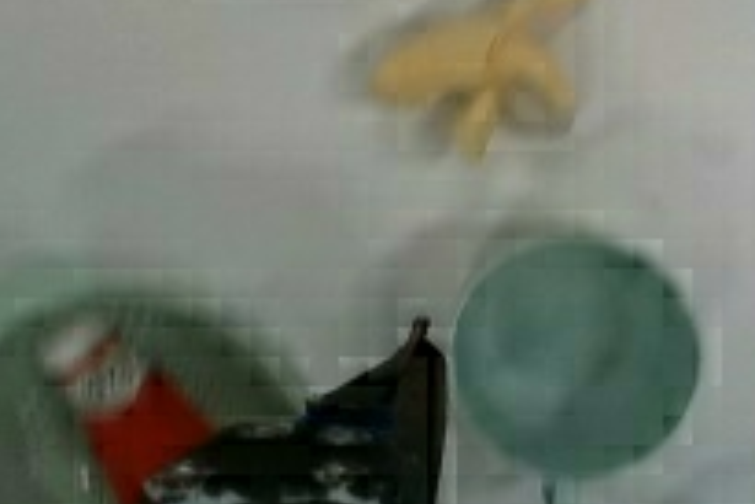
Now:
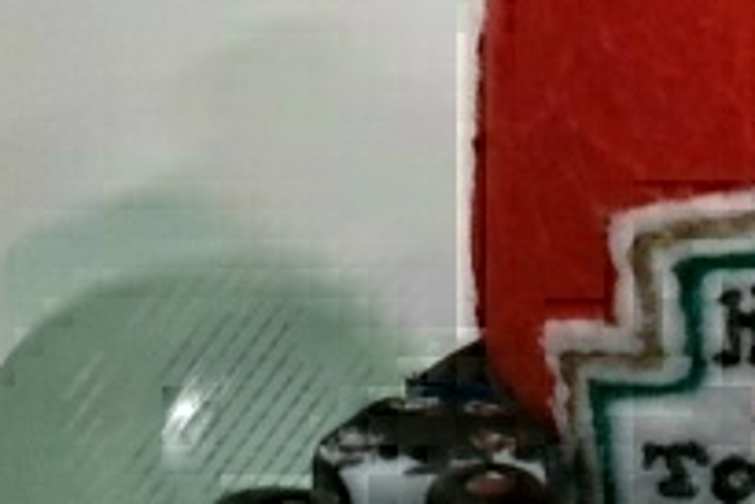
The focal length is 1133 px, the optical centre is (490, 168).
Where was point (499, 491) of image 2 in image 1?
on the gripper
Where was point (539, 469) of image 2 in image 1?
on the gripper
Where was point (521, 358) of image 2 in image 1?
moved
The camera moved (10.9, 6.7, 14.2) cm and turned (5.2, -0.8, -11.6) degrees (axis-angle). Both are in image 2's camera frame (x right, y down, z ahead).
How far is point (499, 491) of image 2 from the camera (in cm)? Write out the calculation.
In image 1: it moves with the camera, so can't triangulate
Depth ~ 10.8 cm
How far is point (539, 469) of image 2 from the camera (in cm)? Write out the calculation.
In image 1: it moves with the camera, so can't triangulate
Depth ~ 11.7 cm
